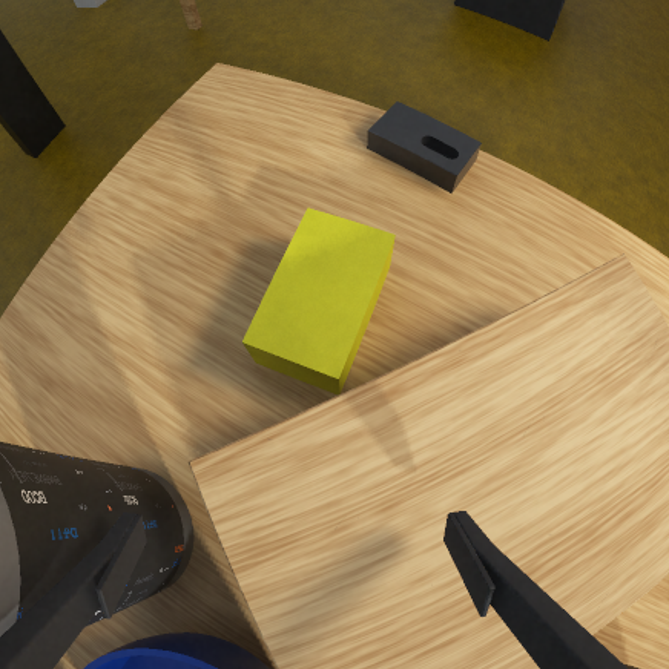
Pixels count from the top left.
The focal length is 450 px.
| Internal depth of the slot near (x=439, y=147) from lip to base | 0.9 cm |
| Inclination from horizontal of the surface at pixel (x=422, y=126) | 0 deg |
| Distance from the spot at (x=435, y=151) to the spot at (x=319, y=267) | 12.5 cm |
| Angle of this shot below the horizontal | 70 deg |
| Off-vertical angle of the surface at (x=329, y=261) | 90 deg |
